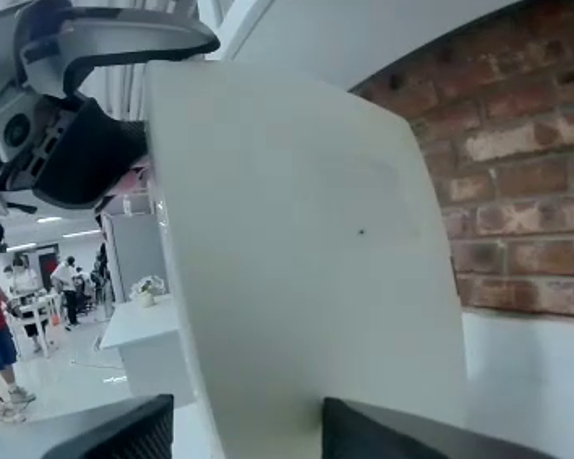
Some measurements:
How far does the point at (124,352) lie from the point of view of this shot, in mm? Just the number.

646

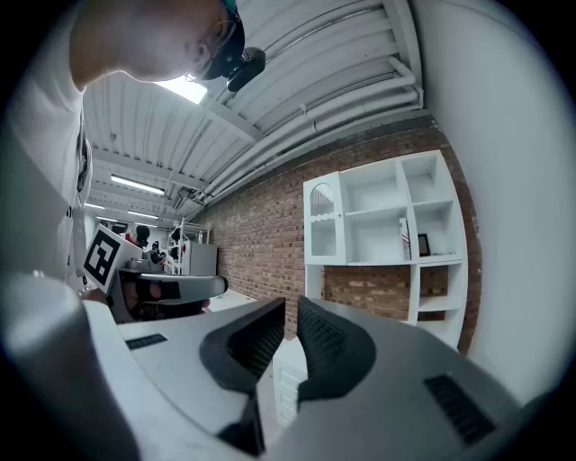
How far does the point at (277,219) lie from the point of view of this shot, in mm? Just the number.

1646

